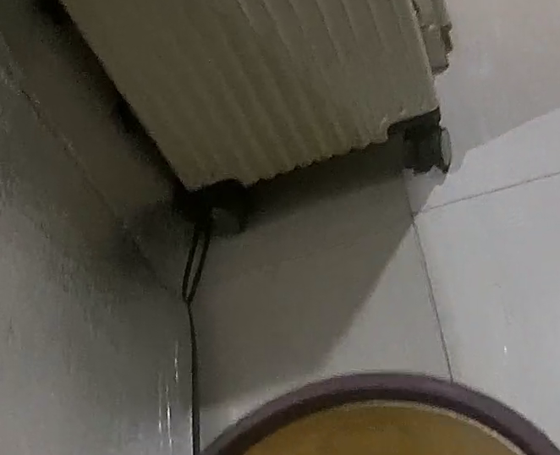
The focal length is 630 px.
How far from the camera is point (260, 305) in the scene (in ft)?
2.502

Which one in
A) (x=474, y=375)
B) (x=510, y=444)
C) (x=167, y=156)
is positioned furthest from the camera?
(x=167, y=156)

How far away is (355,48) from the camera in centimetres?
69.7

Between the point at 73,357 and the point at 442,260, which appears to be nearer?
the point at 73,357

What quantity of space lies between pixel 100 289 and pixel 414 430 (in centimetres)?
36.1

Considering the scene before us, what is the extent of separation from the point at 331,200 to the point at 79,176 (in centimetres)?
35.0

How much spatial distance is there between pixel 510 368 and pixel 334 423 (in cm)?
29.9

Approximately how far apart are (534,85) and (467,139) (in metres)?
0.147

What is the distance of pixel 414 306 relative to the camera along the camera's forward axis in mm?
670

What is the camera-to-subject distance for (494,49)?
3.125ft

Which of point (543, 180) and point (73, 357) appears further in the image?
point (543, 180)

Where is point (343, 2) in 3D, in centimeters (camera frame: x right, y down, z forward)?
(5.8, -24.8, 65.8)

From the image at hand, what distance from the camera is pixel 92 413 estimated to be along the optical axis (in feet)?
1.642

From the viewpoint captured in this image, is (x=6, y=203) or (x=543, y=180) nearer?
(x=6, y=203)

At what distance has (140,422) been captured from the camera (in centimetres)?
56.0

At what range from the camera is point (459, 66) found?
0.952 metres

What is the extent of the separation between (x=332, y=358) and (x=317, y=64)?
1.095 feet

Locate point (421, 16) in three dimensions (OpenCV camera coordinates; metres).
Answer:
(0.195, -0.324, 0.894)

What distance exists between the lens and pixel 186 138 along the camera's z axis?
78.0cm

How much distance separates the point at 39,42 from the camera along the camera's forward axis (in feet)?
2.020

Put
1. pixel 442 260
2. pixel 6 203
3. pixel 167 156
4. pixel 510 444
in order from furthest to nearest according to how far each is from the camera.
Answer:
pixel 167 156 → pixel 442 260 → pixel 6 203 → pixel 510 444

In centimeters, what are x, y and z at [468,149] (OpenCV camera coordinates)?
(24.3, -11.0, 81.0)

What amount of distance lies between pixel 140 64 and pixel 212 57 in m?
0.083
